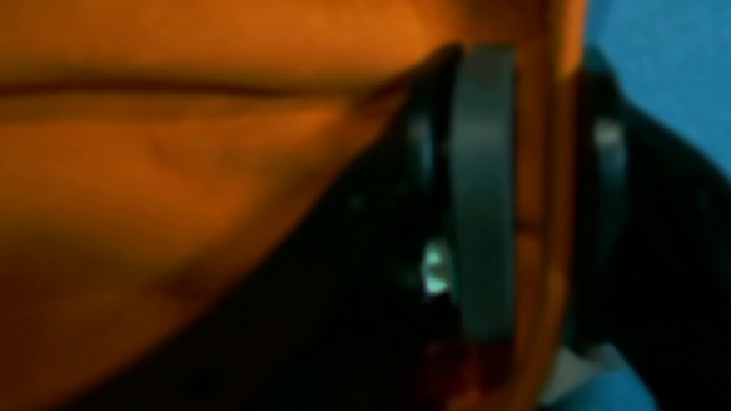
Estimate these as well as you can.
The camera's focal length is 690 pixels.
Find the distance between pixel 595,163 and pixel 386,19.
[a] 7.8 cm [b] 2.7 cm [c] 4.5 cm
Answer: c
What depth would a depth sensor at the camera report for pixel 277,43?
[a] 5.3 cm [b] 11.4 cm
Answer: b
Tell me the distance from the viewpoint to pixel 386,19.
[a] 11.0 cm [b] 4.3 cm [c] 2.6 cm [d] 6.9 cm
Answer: a
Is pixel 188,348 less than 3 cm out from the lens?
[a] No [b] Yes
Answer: a
